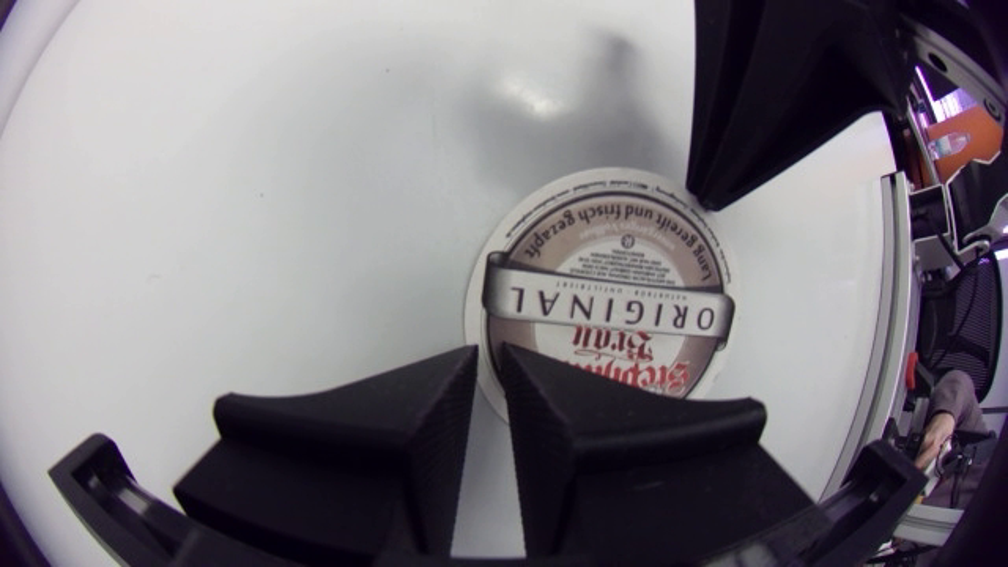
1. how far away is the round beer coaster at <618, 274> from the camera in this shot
116 millimeters
